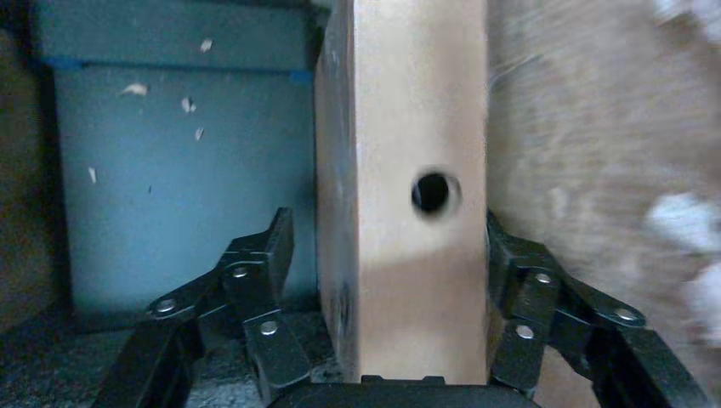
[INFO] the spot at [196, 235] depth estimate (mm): 265
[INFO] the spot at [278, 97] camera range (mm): 268
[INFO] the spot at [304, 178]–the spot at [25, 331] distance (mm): 200
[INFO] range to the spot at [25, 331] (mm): 230
